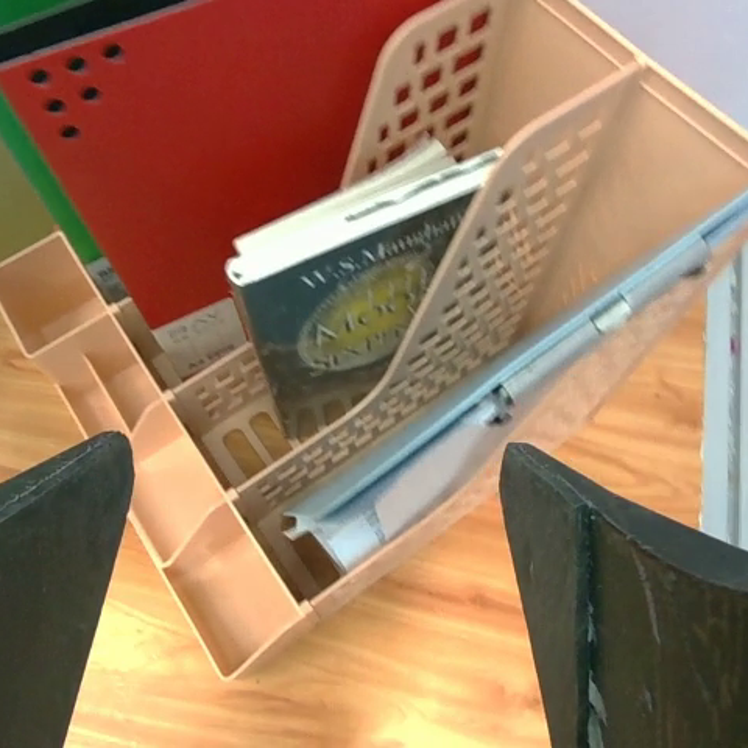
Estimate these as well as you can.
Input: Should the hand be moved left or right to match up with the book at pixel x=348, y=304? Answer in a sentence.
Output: To line up with the book at pixel x=348, y=304, the gripper must shift right.
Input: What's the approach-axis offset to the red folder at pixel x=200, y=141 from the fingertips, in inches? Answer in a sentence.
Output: The forward distance from the fingertips along the gripper's pointing direction to the red folder at pixel x=200, y=141 is 8.2in.
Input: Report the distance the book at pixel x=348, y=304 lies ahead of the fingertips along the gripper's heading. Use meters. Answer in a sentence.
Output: Along the tool axis, the book at pixel x=348, y=304 sits beyond the tool tip by 0.178m.
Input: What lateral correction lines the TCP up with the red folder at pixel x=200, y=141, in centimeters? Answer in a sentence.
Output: The side-to-side move that centers the gripper on the red folder at pixel x=200, y=141 is 6.2cm left.
